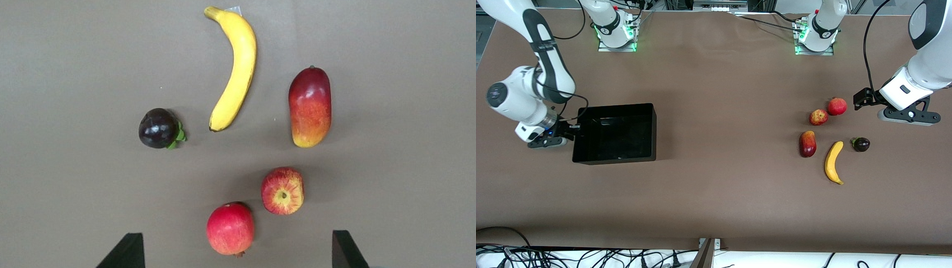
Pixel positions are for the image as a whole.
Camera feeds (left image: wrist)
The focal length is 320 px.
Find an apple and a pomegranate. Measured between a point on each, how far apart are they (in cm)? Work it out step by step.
Apple: at (282, 191), depth ≈ 47.4 cm
Pomegranate: at (231, 229), depth ≈ 49.0 cm
Difference across the image ≈ 10.1 cm
Depth difference = 49.0 − 47.4 = 1.6 cm
Distance = √(difference across the image² + depth difference²) = √(10.1² + 1.6²) = 10.2 cm
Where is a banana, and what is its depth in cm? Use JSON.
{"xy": [236, 70], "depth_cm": 47.5}
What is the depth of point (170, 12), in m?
0.50
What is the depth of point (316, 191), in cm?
53.6
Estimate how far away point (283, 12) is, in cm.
48.8
